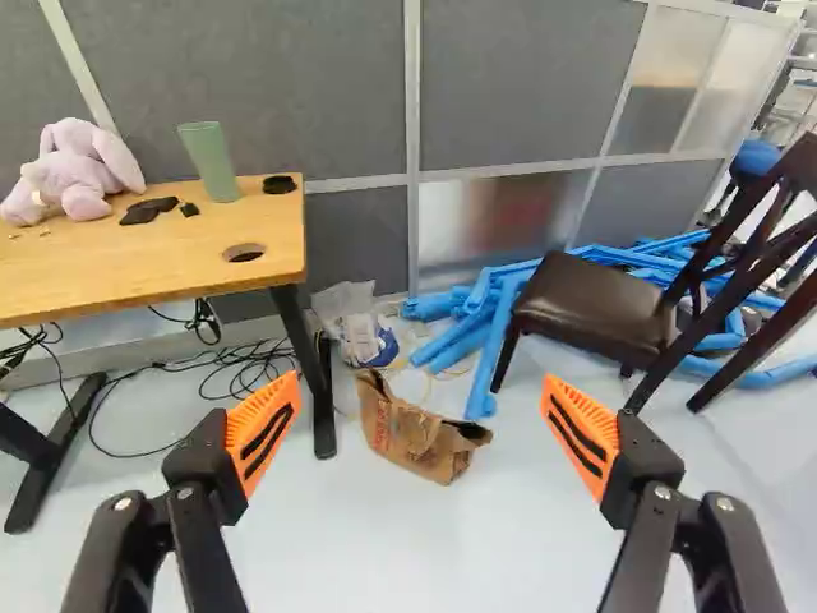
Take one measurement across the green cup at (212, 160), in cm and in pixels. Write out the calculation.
True size ≈ 8.2 cm
Edges: (195, 166), (229, 155)
Apparent size = √((229 - 195)² + (166 - 155)²) = 36 px
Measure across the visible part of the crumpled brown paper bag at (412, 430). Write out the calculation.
True size ≈ 36.4 cm
Edges: (360, 403), (470, 462)
Apparent size = √((470 - 360)² + (462 - 403)²) = 125 px
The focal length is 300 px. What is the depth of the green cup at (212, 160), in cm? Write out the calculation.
Depth = focal length × true size / apparent size = 300 × 8.2 / 36 = 68.3 cm
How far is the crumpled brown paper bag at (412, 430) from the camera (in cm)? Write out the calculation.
Depth = focal length × true size / apparent size = 300 × 36.4 / 125 = 87.4 cm
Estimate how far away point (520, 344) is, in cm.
137.9
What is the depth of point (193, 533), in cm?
9.2
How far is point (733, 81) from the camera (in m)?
1.222
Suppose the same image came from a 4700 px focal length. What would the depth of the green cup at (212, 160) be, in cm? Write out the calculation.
Depth = focal length × true size / apparent size = 4700 × 8.2 / 36 = 1070.6 cm
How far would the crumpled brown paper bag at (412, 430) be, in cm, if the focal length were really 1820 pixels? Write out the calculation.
Depth = focal length × true size / apparent size = 1820 × 36.4 / 125 = 530.0 cm
